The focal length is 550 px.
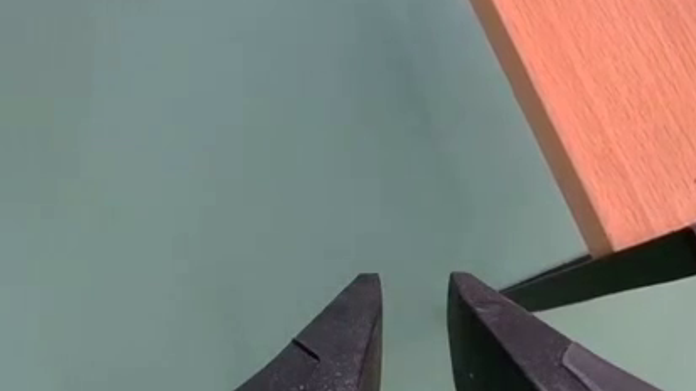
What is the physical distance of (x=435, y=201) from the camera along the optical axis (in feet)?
1.00

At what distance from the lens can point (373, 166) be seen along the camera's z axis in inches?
12.14

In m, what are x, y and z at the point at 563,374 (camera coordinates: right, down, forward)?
(0.027, 0.022, 0.065)

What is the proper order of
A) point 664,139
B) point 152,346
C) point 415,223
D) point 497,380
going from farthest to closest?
1. point 415,223
2. point 152,346
3. point 664,139
4. point 497,380

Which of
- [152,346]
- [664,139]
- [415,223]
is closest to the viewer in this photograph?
[664,139]

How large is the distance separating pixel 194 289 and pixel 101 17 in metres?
0.16

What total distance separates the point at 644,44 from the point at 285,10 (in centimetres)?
21.7

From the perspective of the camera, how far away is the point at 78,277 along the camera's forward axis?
0.28m

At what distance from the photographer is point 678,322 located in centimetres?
29.8

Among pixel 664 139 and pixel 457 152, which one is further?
pixel 457 152

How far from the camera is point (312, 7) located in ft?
1.09

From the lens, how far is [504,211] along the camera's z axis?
30.8 cm

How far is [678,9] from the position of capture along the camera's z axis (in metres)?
0.17

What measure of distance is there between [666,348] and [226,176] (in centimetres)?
26.1

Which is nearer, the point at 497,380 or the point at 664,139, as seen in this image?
the point at 497,380

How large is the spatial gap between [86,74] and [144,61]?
31mm

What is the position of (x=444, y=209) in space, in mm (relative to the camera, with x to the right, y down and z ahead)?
(54, 8, 305)

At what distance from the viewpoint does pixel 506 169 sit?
1.036 feet

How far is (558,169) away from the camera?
16.1 cm

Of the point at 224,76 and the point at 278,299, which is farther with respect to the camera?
the point at 224,76

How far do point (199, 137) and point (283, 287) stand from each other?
0.09 m

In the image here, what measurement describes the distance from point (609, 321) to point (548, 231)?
0.06m

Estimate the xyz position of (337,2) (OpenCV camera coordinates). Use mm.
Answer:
(-6, -117, 336)
